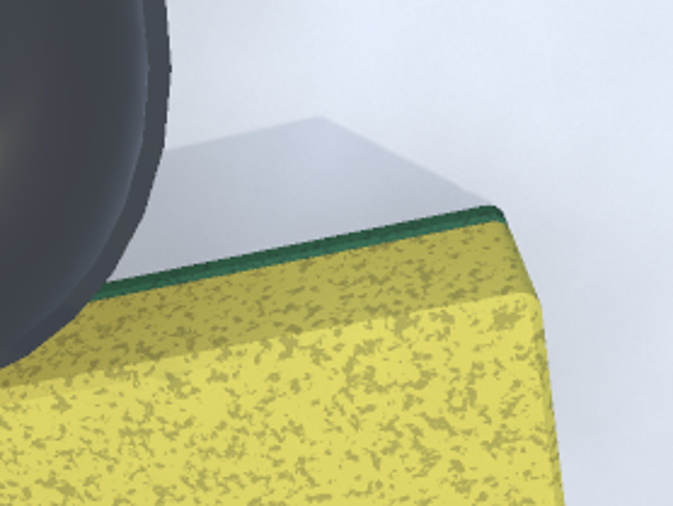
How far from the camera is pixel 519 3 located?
14.9 cm

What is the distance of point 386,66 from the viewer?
0.505 feet

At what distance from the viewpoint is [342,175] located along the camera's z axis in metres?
0.164

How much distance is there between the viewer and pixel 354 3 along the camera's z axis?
148 millimetres

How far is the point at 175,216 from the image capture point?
0.168 m

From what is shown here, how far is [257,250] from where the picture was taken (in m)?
0.172

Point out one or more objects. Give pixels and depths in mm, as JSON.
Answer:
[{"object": "sponge", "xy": [282, 437], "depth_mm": 151}]
